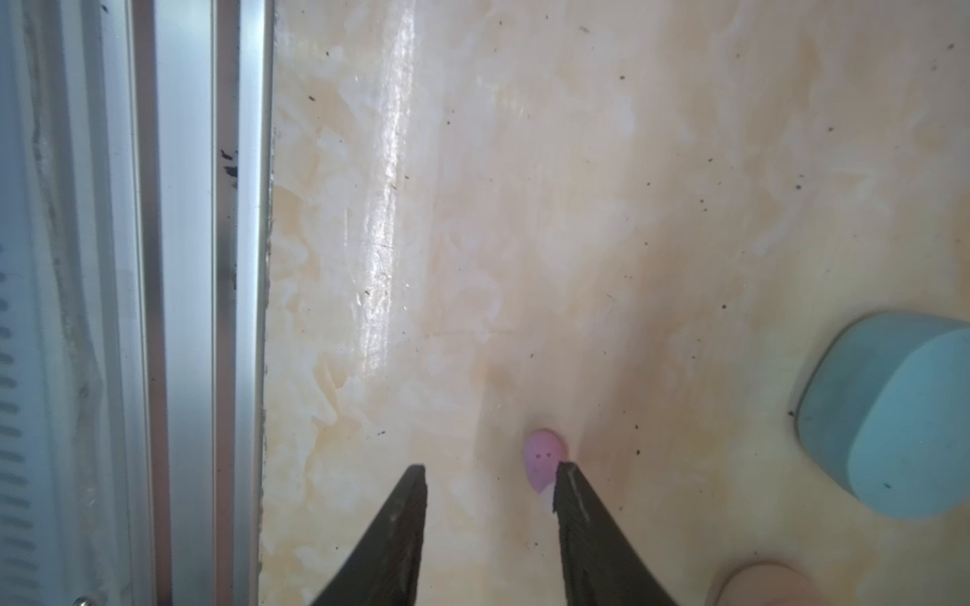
how much distance between gripper fingers and the loose earbud seen at (x=542, y=456)
Tell me briefly. Roughly 4.1 cm.
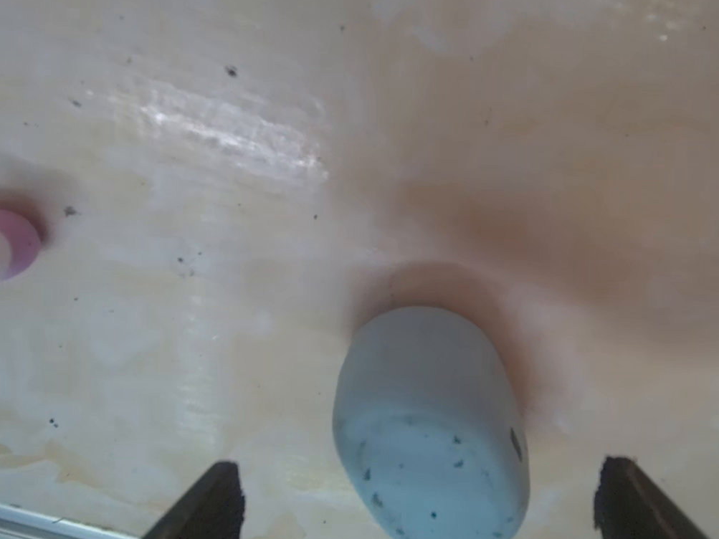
how much distance between gripper fingers and the blue case seen at (x=432, y=434)
Tell me briefly. Roughly 1.0 cm.
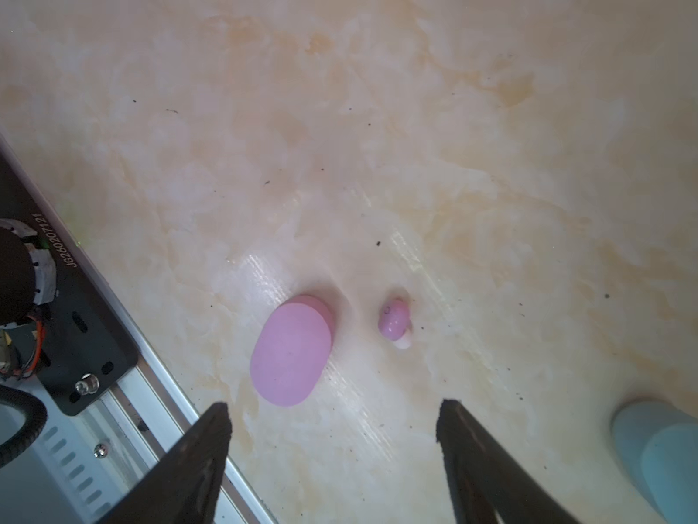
how much distance between gripper fingers and the lilac bean-shaped plastic earbud seen at (x=394, y=323)
Tell me briefly. Roughly 8.2 cm.
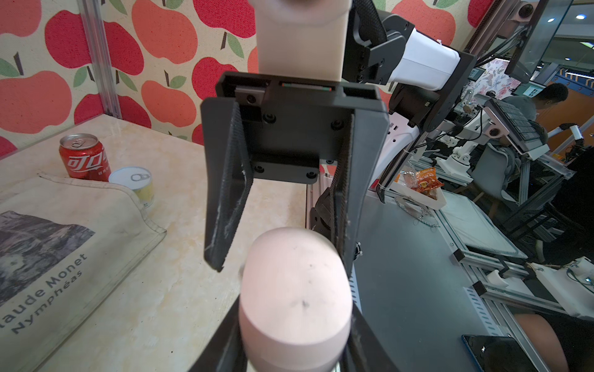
how much distance between gripper fingers and the case seen at (x=294, y=290)
Tell me briefly. Roughly 3.0 cm.
